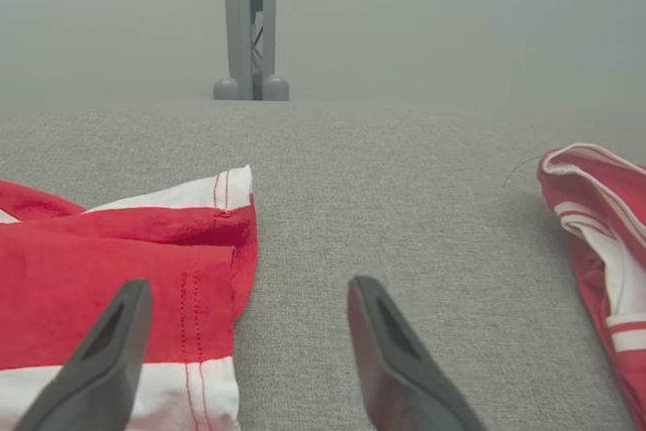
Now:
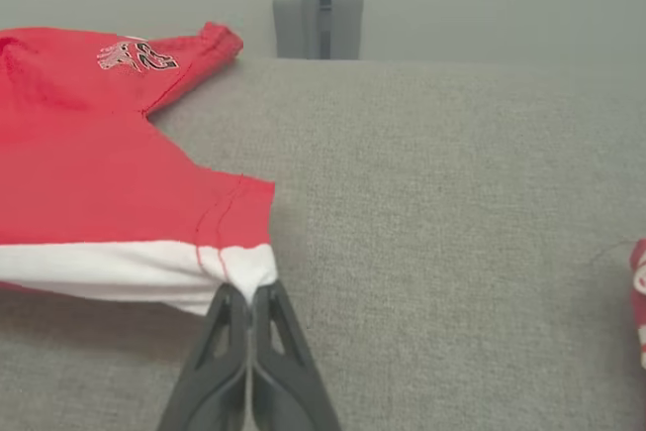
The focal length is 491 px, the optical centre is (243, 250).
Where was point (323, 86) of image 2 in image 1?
[283, 107]
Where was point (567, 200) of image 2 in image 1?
[482, 162]
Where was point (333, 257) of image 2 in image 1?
[318, 198]
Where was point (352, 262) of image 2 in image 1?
[334, 200]
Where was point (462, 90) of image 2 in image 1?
[390, 108]
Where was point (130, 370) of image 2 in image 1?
hidden
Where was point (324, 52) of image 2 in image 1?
hidden
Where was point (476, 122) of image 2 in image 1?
[405, 124]
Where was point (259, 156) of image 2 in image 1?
[242, 144]
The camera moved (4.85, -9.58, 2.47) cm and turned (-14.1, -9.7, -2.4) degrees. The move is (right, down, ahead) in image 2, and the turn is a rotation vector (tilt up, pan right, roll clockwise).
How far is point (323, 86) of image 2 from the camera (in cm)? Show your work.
Same point in image 1: (283, 107)
Lens distortion: small
With the camera's turn undone = (283, 107) rotated by (14.1, 9.7, 2.4) degrees = (388, -41)
Shift in y = -41 - 86 = -127 px
Pixels from centre = -41 - 250 = -291 px
Depth = (focal length * move down - pixels from centre * move ahead) / shift = (491 * (-9.58) - (-291) * 2.47) / (-127) = (-4703.78 - (-718.77)) / (-127) = -3985.01 / (-127) = 31.4 cm
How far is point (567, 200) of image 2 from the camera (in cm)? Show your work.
Same point in image 1: (482, 162)
Lens distortion: small
With the camera's turn undone = (482, 162) rotated by (14.1, 9.7, 2.4) degrees = (629, 25)
Shift in y = 25 - 200 = -175 px
Pixels from centre = 25 - 250 = -225 px
Depth = (focal length * move down - pixels from centre * move ahead) / shift = (491 * (-9.58) - (-225) * 2.47) / (-175) = (-4703.78 - (-555.75)) / (-175) = -4148.03 / (-175) = 23.7 cm
